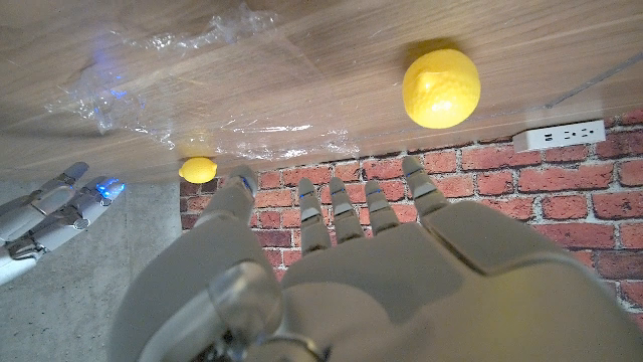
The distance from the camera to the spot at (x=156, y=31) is 0.146 m.
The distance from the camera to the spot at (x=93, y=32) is 0.143 m.
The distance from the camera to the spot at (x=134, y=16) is 0.133 m.
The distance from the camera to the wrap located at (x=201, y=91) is 0.227 m.
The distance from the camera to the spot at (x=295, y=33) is 0.160 m.
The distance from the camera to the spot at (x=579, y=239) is 0.581 m.
